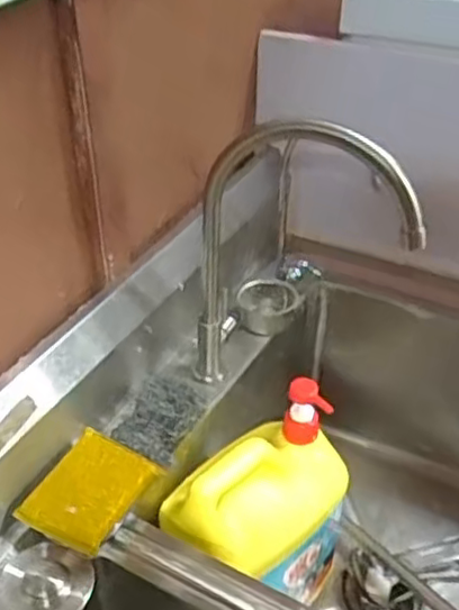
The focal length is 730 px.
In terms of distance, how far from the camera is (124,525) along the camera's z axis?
67.7 centimetres

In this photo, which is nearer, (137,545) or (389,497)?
(137,545)

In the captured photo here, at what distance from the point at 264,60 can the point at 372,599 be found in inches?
27.60

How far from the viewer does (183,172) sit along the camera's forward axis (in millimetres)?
883

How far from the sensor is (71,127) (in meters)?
0.672

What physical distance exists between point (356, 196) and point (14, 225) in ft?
1.659

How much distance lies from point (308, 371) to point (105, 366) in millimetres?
405

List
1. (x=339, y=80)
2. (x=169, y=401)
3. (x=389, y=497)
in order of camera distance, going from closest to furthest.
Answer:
(x=169, y=401) → (x=339, y=80) → (x=389, y=497)

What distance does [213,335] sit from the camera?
0.818m

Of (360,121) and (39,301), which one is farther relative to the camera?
(360,121)

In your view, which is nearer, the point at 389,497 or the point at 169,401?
the point at 169,401

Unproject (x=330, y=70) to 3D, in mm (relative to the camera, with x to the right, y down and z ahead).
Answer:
(123, -292, 947)

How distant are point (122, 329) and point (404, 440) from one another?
49.4 centimetres

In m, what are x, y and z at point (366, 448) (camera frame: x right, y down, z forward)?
(0.200, 0.214, 1.088)

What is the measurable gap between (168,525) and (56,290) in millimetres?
264

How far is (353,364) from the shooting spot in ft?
3.711

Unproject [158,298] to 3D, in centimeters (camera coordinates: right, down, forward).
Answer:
(-8.1, -0.7, 81.6)

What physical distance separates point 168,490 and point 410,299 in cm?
41.2

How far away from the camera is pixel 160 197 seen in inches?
32.96

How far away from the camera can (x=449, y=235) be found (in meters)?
1.007

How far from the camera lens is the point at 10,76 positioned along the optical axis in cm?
59.5

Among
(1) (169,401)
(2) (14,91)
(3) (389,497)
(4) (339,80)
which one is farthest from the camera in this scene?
(3) (389,497)

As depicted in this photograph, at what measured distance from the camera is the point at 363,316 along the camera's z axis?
105.8 cm
